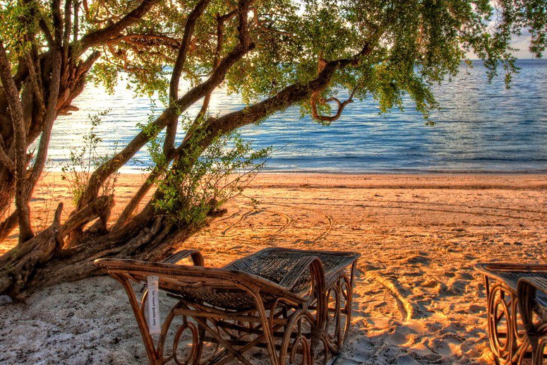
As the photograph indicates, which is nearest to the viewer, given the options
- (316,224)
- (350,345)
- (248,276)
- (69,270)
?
(248,276)

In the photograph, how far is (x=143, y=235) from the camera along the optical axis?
5999 mm

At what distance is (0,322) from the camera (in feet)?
16.6

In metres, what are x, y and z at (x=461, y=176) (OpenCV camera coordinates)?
(5.90, -0.27, 17.74)

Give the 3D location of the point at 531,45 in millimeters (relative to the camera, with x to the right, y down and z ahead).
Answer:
(2668, -1433, 5673)

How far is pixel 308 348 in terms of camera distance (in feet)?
12.7

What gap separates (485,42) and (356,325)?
3.41 meters

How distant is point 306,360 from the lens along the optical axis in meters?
3.82

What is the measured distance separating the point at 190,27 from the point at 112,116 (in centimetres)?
3603

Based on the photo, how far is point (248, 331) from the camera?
13.6 feet

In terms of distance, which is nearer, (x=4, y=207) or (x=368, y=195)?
(x=4, y=207)

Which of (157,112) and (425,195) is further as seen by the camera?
(425,195)

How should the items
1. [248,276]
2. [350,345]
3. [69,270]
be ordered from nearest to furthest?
[248,276]
[350,345]
[69,270]

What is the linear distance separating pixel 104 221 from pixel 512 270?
4152 millimetres

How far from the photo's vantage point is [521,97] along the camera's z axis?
157 ft

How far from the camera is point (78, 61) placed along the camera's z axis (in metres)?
6.69

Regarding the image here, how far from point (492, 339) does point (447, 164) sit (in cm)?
1669

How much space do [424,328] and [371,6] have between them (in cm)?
329

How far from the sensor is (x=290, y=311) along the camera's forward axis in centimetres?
372

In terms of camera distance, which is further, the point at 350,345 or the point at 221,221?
the point at 221,221

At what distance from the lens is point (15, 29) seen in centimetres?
502

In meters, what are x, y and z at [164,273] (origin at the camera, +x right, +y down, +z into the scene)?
(-0.64, 0.51, 3.44)

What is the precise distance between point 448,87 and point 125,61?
187ft
